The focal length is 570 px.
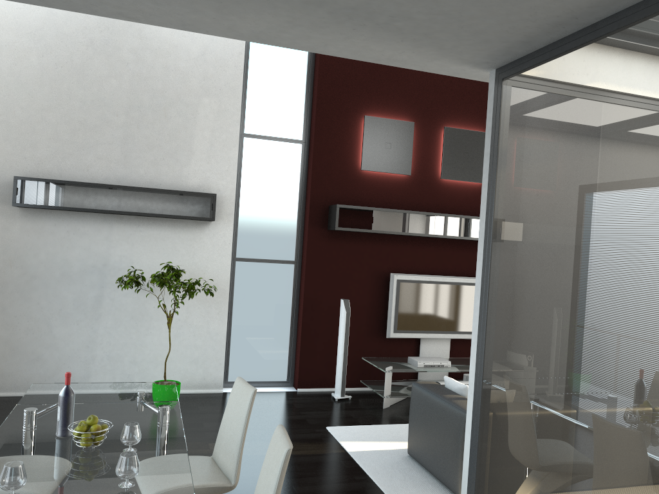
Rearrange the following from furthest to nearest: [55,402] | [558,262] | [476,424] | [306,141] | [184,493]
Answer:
[306,141]
[55,402]
[476,424]
[184,493]
[558,262]

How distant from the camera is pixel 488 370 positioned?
263 cm

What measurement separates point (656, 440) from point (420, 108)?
6.05m

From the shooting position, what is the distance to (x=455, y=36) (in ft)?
7.70

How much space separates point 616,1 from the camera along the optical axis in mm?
1932

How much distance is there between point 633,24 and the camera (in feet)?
6.39

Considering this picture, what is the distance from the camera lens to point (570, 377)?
6.99ft

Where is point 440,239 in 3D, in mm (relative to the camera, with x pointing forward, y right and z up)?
(7462, 1451, 97)

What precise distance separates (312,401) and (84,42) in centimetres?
467

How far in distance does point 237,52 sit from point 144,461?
16.8 feet

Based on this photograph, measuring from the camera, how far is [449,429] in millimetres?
4298

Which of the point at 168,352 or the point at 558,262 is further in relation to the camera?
the point at 168,352

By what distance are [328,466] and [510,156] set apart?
3145 millimetres

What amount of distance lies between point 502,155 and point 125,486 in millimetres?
2202

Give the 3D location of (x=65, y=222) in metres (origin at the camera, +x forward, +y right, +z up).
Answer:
(6.11, -2.82, 0.27)

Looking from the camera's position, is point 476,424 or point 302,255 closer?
point 476,424

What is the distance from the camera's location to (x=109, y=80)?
6204 mm

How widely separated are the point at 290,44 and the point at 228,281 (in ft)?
14.4

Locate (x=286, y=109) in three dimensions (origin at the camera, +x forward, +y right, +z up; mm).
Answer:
(7018, -526, 1690)

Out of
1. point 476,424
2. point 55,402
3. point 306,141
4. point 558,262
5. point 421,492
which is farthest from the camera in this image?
point 306,141

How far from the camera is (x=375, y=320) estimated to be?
284 inches

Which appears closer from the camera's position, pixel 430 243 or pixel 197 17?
pixel 197 17

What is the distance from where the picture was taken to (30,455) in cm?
266
